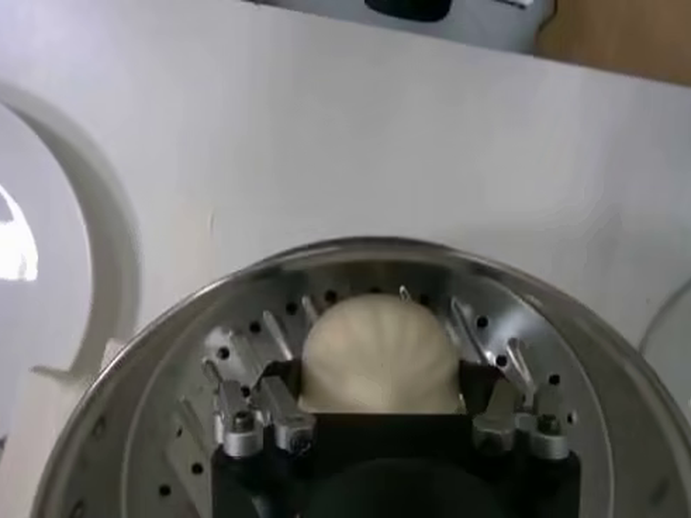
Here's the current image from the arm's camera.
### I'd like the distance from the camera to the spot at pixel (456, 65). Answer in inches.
The distance between the lens and the spot at pixel (456, 65) is 15.6 in.

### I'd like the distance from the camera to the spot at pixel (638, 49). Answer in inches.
The distance between the camera and the spot at pixel (638, 49) comes out to 40.5 in.

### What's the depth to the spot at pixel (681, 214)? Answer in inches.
Looking through the camera, the spot at pixel (681, 214) is about 15.9 in away.

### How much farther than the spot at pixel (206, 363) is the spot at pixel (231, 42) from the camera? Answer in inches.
The range offset of the spot at pixel (231, 42) beyond the spot at pixel (206, 363) is 5.3 in.

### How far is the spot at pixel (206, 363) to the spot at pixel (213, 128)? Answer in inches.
Taking depth into account, the spot at pixel (206, 363) and the spot at pixel (213, 128) are 8.7 in apart.

